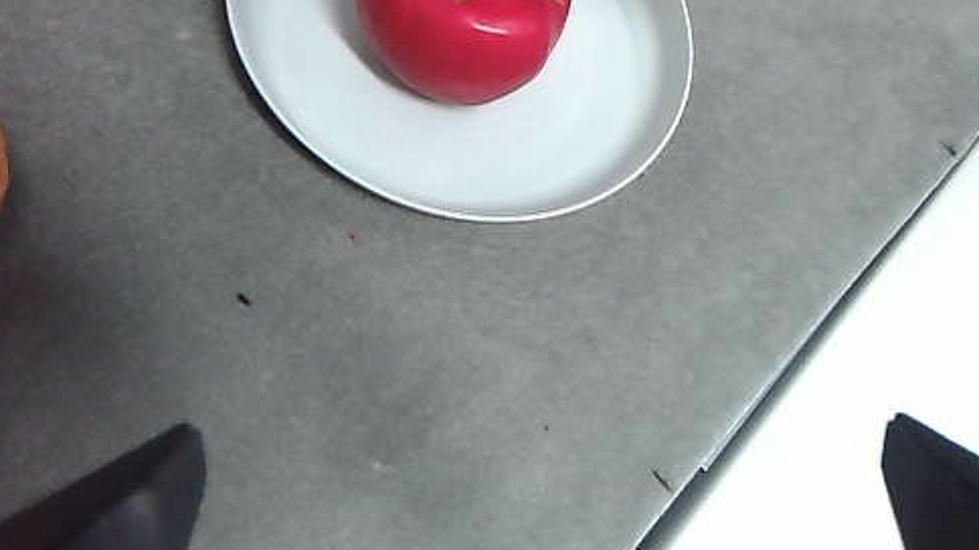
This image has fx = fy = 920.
Q1. what move, relative to the hand itself, reaches the plate at (x=292, y=1)
No need to be exact.
A1. left: 100 mm / up: 27 mm / forward: 260 mm

